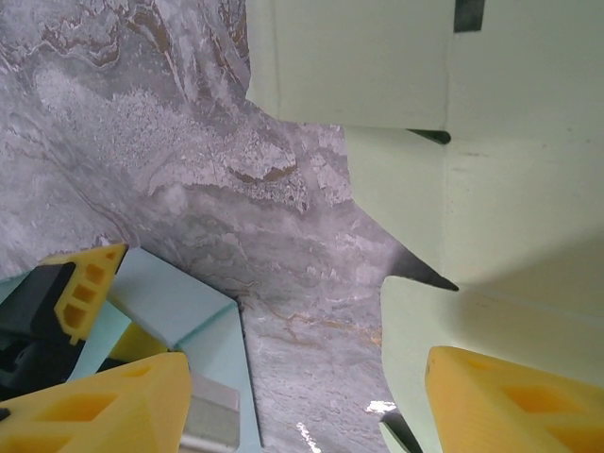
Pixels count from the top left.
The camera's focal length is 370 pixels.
The range from the camera to point (376,390) is 169 mm.
Of point (13,304) and point (80,59), the shallower in depth is point (13,304).
For point (422,273) versus point (43,338), the deeper object is point (43,338).
A string stretched from point (464,411) to point (43,338) would measure 167 mm.
